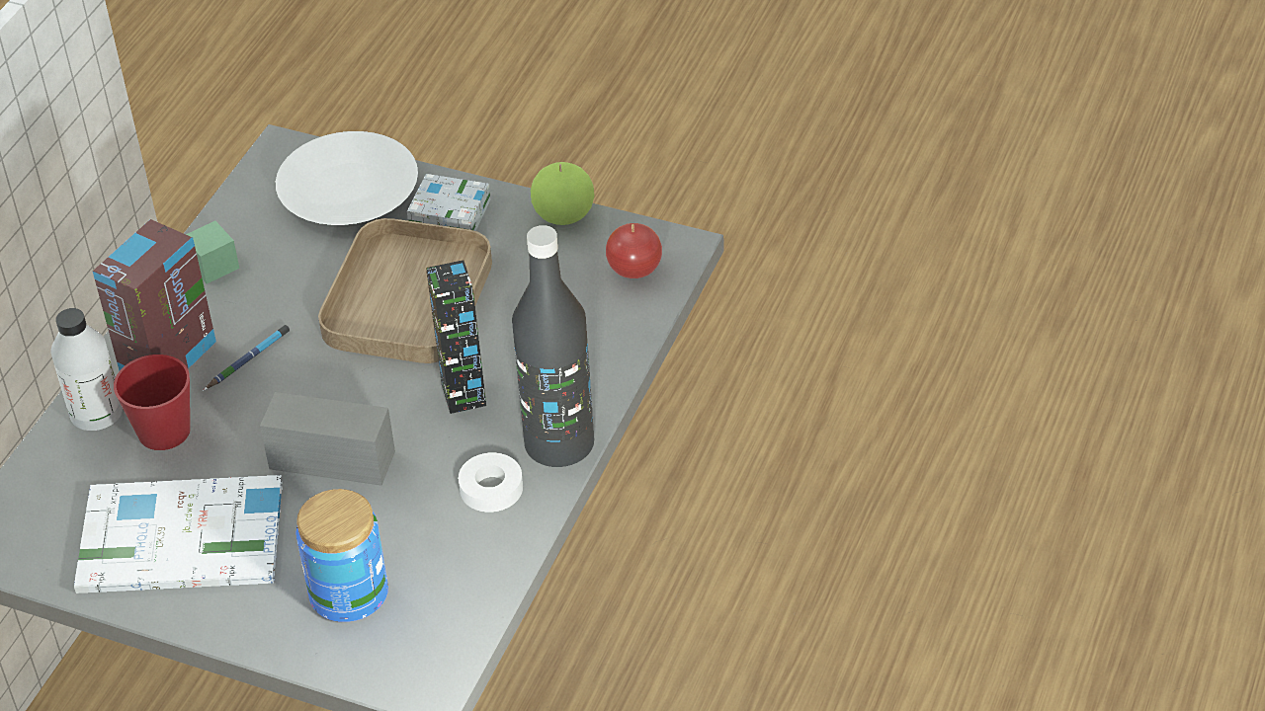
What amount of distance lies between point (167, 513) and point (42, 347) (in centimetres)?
59.5

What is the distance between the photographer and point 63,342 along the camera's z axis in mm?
2557

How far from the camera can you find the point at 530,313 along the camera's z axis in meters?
2.432

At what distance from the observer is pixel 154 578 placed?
246.7 cm

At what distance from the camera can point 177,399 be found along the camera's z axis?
8.384 feet

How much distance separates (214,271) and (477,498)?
1.602 feet

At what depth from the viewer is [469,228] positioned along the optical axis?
282.1 centimetres

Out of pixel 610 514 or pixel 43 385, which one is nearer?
pixel 43 385

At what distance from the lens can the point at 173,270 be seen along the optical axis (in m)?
2.601

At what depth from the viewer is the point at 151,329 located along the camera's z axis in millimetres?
2606

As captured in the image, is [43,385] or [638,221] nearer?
[638,221]

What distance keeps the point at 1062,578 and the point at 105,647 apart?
1.321 m

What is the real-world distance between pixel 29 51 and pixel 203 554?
2.360ft

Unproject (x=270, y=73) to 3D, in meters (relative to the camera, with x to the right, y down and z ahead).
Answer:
(-0.629, -0.490, 4.172)

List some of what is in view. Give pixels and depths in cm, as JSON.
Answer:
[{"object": "block", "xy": [328, 438], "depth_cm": 252.5}, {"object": "pencil", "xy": [248, 356], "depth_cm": 269.5}]

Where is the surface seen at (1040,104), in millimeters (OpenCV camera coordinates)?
(685, -423, 4039)

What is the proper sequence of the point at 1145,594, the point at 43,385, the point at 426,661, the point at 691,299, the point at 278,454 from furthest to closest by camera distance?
the point at 1145,594 → the point at 43,385 → the point at 691,299 → the point at 278,454 → the point at 426,661

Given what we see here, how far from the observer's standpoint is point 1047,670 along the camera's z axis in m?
3.210
